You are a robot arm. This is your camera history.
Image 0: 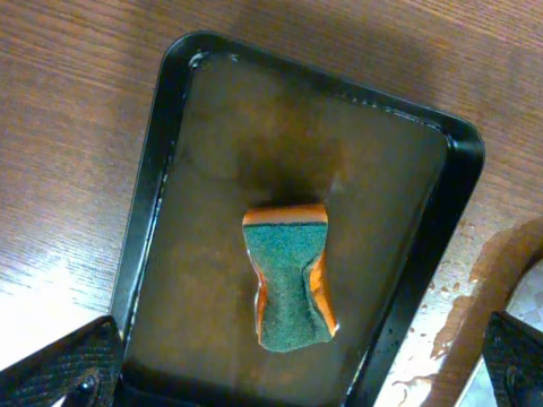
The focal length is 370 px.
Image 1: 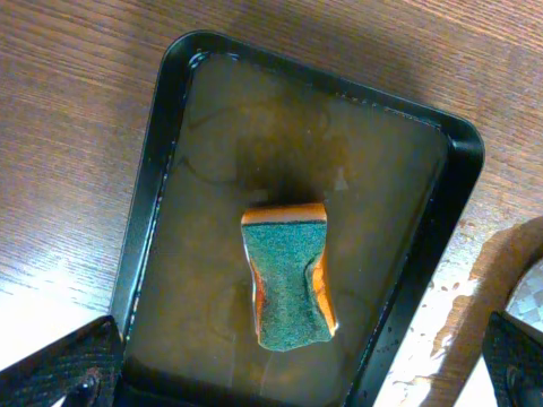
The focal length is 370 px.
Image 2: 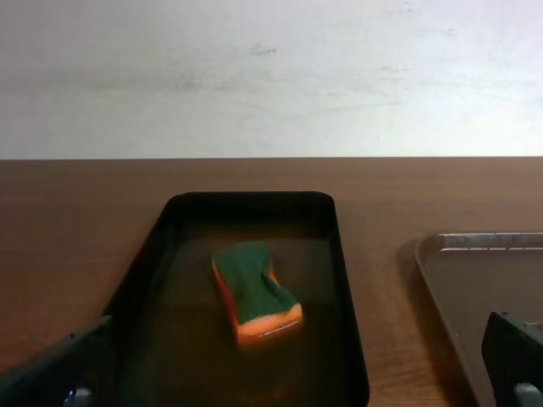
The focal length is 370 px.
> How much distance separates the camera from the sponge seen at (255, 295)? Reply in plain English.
It's roughly 30.8 cm from the lens.
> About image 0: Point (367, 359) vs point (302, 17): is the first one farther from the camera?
yes
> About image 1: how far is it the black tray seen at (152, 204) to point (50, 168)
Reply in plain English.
I'd say 7.3 cm.
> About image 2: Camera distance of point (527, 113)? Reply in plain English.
Looks like 56.5 cm.
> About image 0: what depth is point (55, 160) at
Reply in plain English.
The depth is 25.9 cm.
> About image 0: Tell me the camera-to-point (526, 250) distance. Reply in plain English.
25.5 cm, roughly.
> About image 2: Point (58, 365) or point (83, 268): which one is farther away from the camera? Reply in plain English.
It would be point (83, 268).
